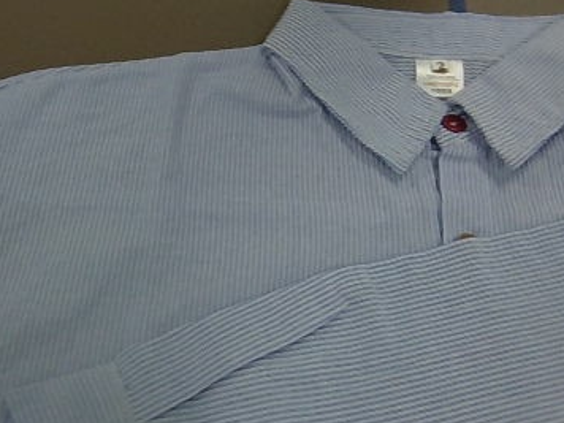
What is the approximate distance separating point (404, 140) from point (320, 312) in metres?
0.10

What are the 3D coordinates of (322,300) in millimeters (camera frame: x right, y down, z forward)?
(18, 39, 327)

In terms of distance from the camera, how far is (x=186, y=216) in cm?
34.4

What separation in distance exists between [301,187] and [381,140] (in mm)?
49

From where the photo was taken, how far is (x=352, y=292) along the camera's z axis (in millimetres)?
330

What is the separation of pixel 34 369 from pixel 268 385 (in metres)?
0.10

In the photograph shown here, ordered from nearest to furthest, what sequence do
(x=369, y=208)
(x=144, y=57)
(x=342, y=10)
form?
1. (x=369, y=208)
2. (x=144, y=57)
3. (x=342, y=10)

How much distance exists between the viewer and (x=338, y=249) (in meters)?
0.34

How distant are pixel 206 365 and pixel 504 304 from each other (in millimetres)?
135

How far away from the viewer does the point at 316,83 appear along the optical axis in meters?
0.39

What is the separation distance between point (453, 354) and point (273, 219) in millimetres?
100

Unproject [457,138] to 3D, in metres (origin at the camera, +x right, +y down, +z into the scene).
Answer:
(0.088, -0.037, 0.380)

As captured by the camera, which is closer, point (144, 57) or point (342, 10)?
point (144, 57)

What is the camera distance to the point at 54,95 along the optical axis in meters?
0.37

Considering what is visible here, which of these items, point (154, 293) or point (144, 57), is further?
point (144, 57)

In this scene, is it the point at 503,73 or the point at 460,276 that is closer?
the point at 460,276

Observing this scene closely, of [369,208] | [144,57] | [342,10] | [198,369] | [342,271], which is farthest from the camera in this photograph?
[342,10]

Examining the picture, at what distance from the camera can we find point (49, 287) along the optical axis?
319 mm

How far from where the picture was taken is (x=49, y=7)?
1.329 feet

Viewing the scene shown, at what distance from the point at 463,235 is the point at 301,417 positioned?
11.9 centimetres

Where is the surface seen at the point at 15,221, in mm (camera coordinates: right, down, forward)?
(-125, 4, 334)

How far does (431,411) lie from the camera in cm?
30.6

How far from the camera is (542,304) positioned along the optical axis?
33.8 centimetres
